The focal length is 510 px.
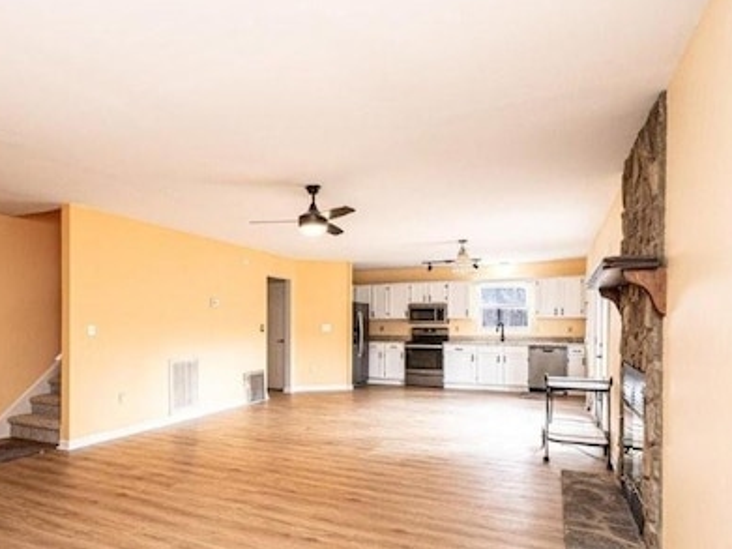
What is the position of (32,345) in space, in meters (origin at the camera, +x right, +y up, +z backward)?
(-4.07, -0.86, -5.52)

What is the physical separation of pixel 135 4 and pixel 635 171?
336cm

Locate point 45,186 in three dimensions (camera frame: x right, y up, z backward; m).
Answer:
(-2.86, 0.79, -4.19)

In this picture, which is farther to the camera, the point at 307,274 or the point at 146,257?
the point at 307,274

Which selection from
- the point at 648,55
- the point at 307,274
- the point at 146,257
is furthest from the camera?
the point at 307,274

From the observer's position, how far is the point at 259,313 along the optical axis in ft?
27.5

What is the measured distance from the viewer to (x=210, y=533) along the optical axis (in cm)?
288

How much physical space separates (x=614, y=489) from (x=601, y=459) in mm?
983

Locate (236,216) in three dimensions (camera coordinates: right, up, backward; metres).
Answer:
(-1.51, 0.65, -5.71)

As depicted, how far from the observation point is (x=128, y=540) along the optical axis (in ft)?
8.79

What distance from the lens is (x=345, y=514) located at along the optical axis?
10.9 ft

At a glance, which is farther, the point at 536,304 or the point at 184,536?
the point at 536,304

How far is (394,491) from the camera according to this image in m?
3.85

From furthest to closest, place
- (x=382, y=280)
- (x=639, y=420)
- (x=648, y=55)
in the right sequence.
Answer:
(x=382, y=280)
(x=639, y=420)
(x=648, y=55)

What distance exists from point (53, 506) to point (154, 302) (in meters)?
3.18

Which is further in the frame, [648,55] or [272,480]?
[272,480]

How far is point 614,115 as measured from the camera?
11.2ft

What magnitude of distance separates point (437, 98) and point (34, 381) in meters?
5.51

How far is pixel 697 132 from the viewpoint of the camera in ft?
8.09

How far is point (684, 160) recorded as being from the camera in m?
2.67

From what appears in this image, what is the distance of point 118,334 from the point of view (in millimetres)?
5343

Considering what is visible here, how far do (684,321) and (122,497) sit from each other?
11.8 ft

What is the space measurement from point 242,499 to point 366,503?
907mm
